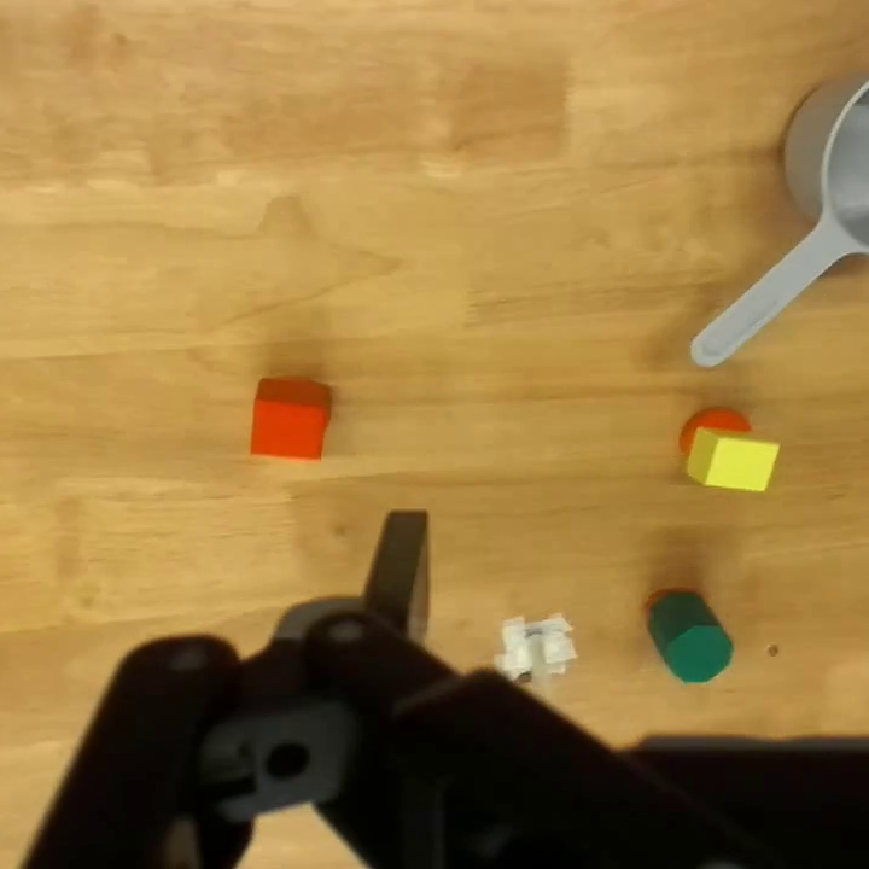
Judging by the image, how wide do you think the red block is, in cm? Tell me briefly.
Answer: The breadth of the red block is about 3.4 cm.
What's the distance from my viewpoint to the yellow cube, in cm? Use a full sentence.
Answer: From the lens, the yellow cube is about 45.7 cm away.
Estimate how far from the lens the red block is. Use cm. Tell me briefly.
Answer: The camera depth at the red block is 40.7 cm.
